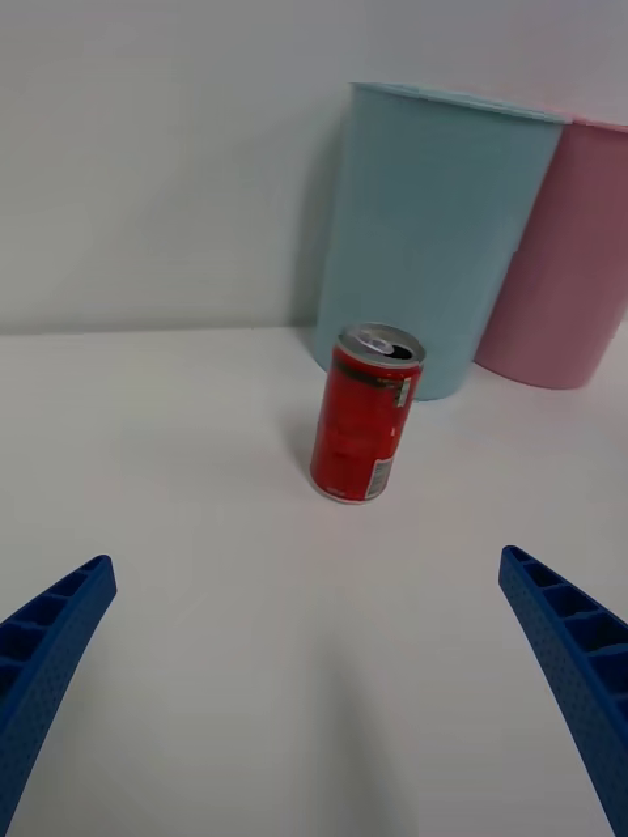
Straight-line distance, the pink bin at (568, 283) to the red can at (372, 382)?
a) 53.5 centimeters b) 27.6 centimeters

b)

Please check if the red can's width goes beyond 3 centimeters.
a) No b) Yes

b)

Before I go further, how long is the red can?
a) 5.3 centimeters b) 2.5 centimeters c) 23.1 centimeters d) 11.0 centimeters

d)

